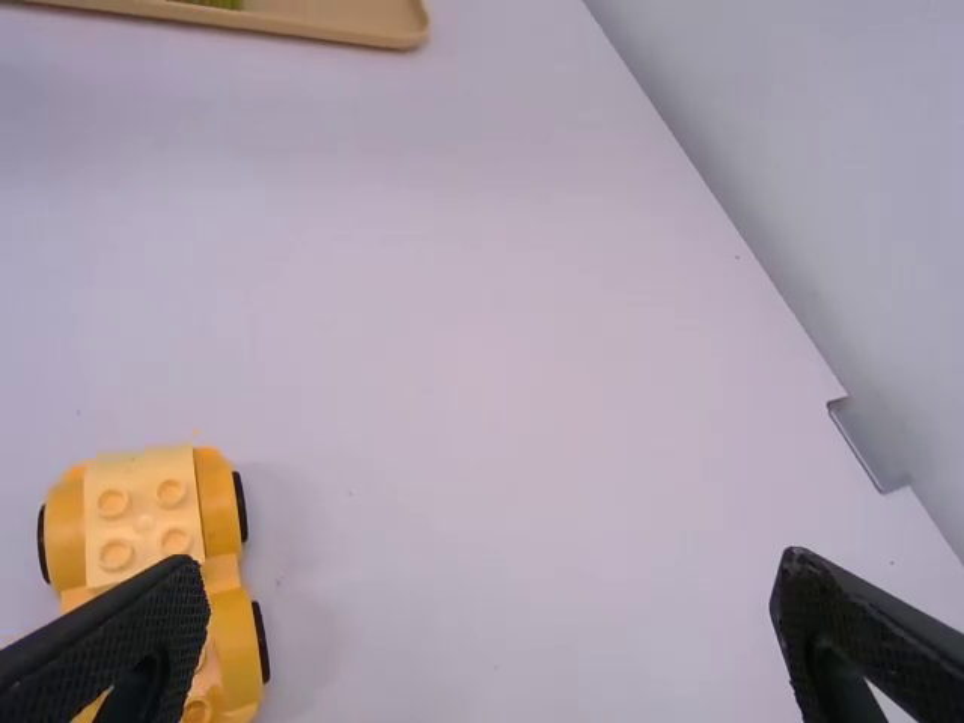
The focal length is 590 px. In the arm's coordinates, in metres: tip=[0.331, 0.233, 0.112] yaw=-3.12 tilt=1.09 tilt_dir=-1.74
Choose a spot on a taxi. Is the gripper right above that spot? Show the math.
Taxi: pixel (145, 520)
Going straight down, the gripper lands at: (344, 689)
Gap right in the image ≈ -0.073 m
Gap up in the image ≈ 0.040 m
Image right, in the arm's axes = (cos(yaw), sin(yaw)) = (cos(-3.12), sin(-3.12)) = (-1.000, -0.022)
Image up, in the arm's axes = (-sin(yaw), cos(yaw)) = (0.022, -1.000)
Move = gap right · image right + gap up · image up = -0.073 · (-1.000, -0.022) + 0.040 · (0.022, -1.000) = (0.074, -0.038) m
Target = tip + move = (0.331, 0.233) + (0.074, -0.038) = (0.405, 0.195) m
Length of the move = √(0.074² + (-0.038)²) = 0.083 m
Lined up (within 0.02 m)? 0.083 ≥ 0.02, so no
